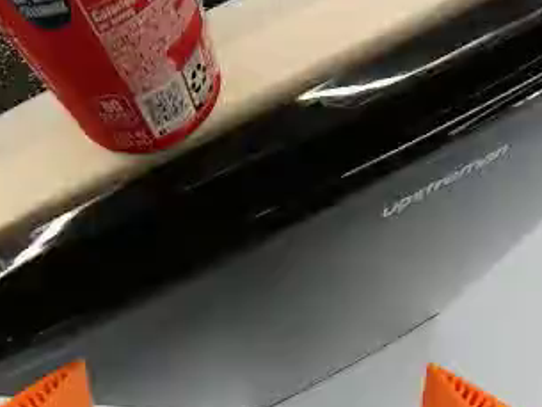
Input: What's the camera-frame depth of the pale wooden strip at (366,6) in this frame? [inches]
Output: approximately 7.4 inches
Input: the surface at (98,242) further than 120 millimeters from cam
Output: yep
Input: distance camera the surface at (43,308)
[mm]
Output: approximately 158 millimeters
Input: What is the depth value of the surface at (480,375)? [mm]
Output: approximately 831 millimeters
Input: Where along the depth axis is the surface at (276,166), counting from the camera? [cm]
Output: approximately 17.0 centimeters
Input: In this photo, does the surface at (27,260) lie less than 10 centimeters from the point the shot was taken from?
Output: nope
